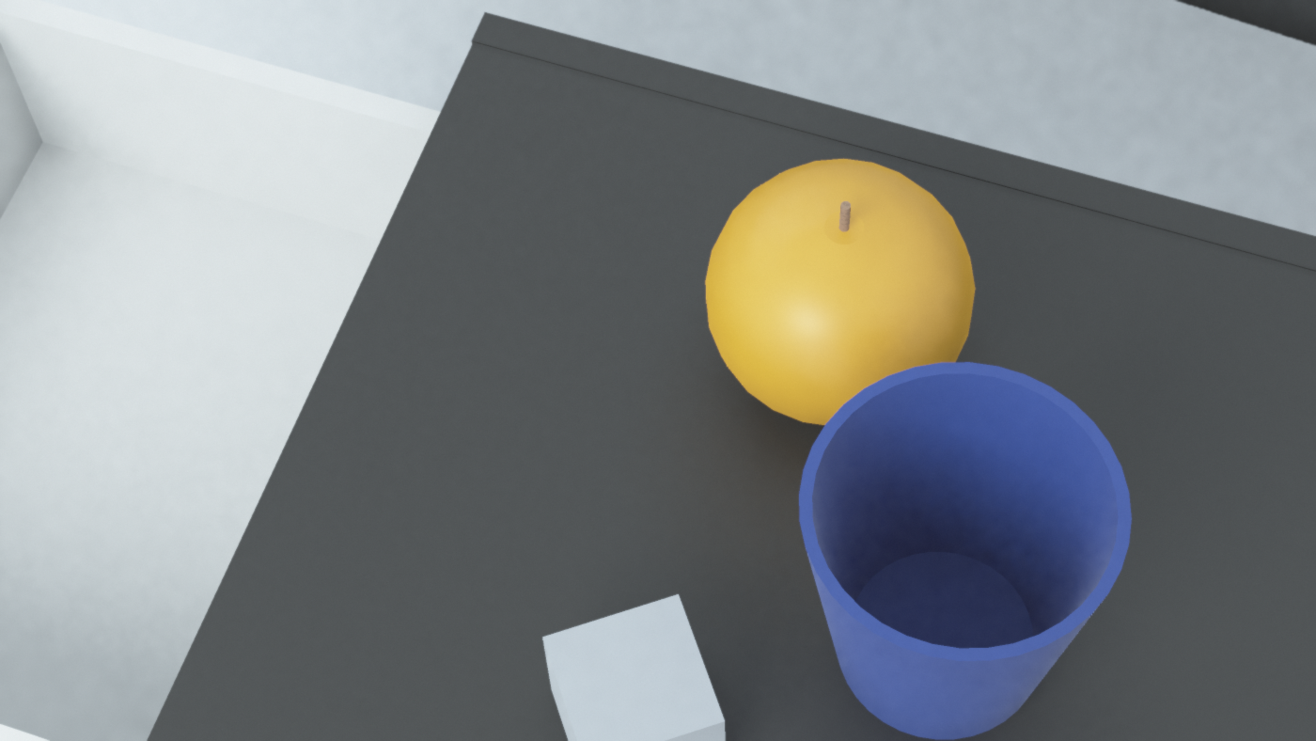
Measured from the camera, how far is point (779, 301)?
62.2 cm

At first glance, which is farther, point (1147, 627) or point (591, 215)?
point (591, 215)

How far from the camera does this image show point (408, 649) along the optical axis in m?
0.641

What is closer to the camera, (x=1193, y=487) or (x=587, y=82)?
(x=1193, y=487)

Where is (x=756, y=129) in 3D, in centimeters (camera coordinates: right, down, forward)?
(2.8, -6.8, 71.4)

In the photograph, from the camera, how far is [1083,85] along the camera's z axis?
1.119 meters

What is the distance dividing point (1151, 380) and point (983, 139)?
0.447m

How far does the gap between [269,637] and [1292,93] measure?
63.3cm

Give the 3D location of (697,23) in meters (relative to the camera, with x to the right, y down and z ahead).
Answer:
(0.018, -0.157, 1.141)

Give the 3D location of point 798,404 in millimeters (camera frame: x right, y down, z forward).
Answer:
(35, 9, 635)

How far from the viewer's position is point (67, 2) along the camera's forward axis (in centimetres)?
115.6

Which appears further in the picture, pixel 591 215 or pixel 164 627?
pixel 164 627

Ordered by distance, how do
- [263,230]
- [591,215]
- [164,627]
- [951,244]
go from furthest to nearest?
[263,230], [164,627], [591,215], [951,244]

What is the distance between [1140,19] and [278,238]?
0.476m

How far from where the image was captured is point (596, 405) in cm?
67.3

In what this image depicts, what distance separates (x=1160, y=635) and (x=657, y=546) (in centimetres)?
12.9

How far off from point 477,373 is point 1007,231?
0.151 m

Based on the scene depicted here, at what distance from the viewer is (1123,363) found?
0.675 m

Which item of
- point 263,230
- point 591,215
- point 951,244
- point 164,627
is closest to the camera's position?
point 951,244

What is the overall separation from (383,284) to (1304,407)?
0.819ft

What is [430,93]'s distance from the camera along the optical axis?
112.6 centimetres

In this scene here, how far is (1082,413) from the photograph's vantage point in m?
0.580

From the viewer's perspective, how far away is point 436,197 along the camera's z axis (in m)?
0.706
